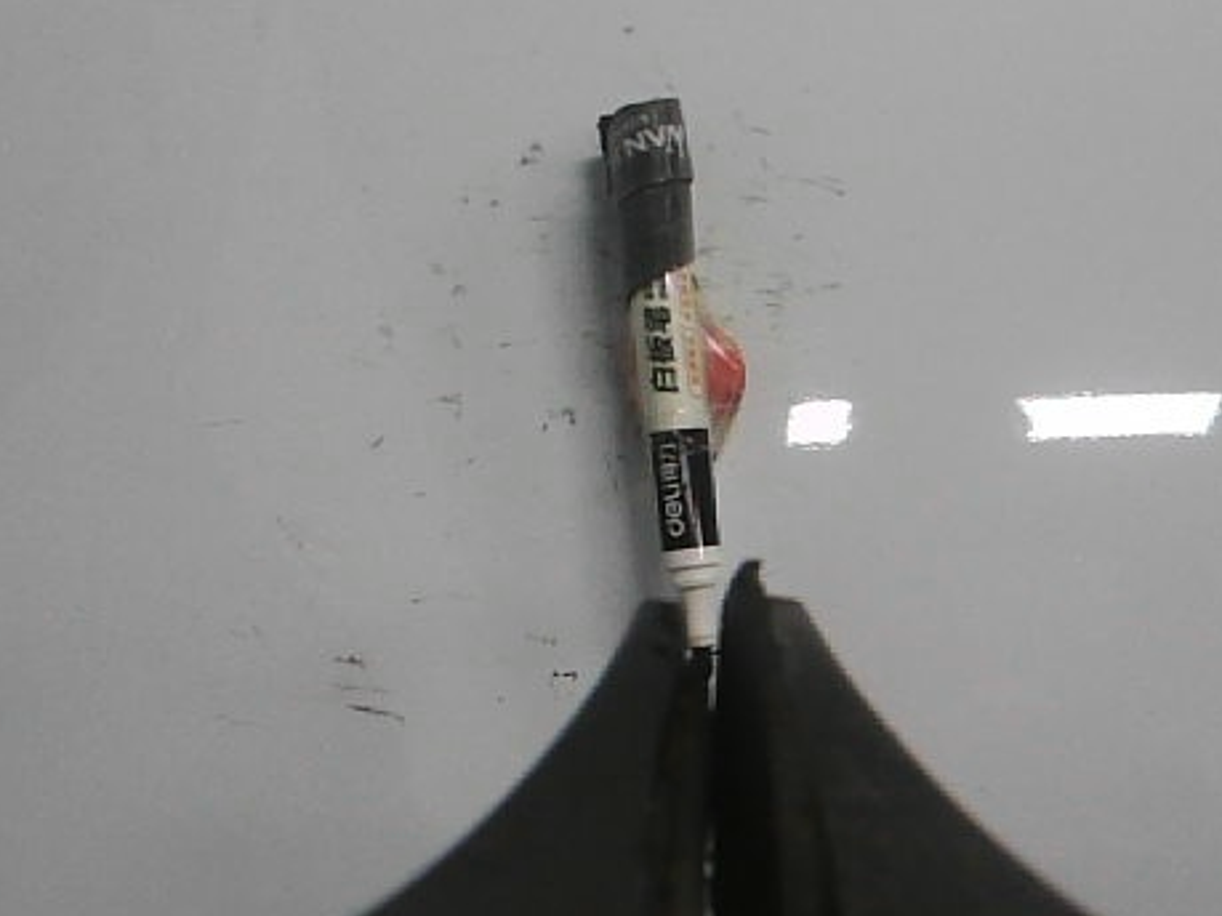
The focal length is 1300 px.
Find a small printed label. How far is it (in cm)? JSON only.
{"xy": [680, 448], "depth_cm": 30.3}
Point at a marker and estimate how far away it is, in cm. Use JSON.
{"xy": [645, 142], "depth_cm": 30.7}
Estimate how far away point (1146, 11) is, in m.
0.340
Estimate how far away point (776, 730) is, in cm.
9.5
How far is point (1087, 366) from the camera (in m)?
0.329
